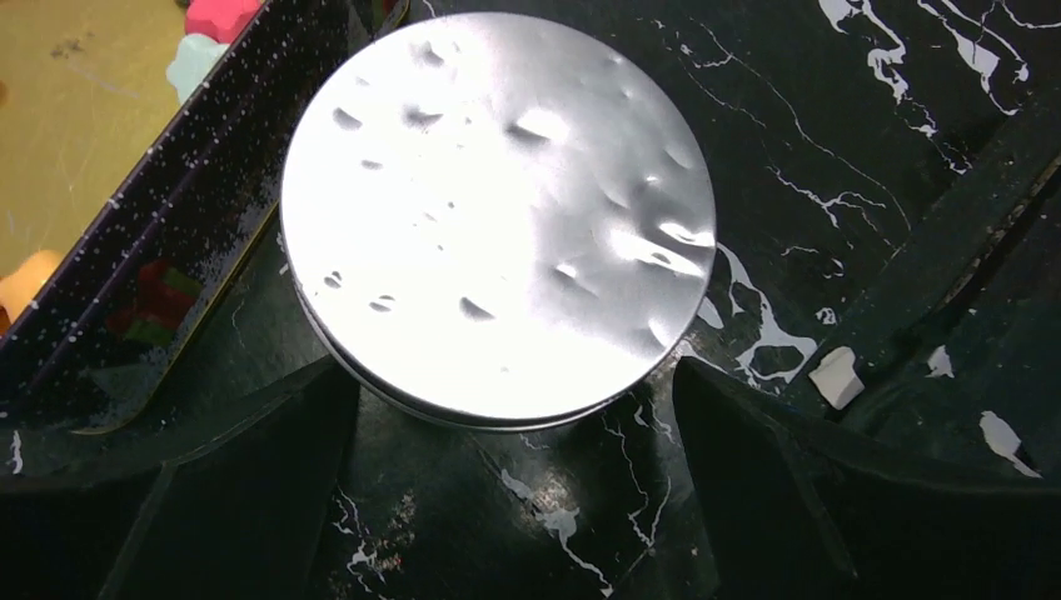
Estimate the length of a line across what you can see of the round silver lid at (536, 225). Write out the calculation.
True size ≈ 8.0 cm
Edge pixels: (281, 190), (714, 250)
Size in pixels = sqrt((714 - 281)^2 + (250 - 190)^2) = 437 px
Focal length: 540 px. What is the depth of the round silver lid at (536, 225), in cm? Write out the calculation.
Depth = focal length * true size / size in pixels = 540 * 8.0 / 437 = 9.9 cm
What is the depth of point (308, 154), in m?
0.096
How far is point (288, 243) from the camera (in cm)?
9.2
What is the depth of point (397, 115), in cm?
10.1
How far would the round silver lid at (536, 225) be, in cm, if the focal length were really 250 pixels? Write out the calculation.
Depth = focal length * true size / size in pixels = 250 * 8.0 / 437 = 4.6 cm
